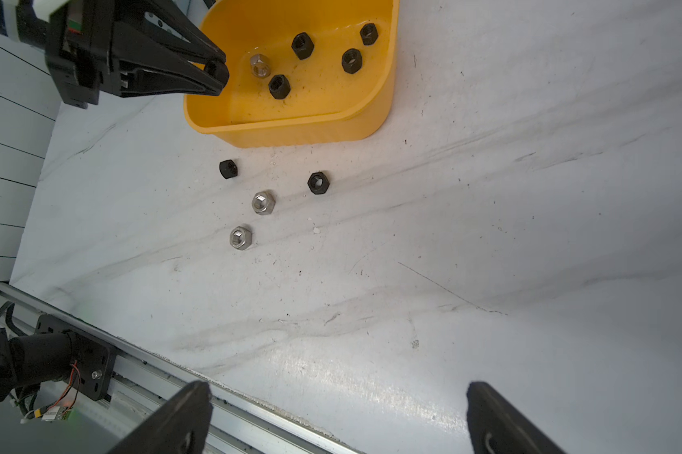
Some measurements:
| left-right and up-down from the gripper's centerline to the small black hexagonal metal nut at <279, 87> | 75mm to the left, 96mm up |
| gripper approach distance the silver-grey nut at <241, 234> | 238mm |
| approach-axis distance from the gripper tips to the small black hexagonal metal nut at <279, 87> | 310mm |
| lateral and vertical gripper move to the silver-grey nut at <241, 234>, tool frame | 121mm to the left, 55mm down |
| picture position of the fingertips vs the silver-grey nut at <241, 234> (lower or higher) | lower |
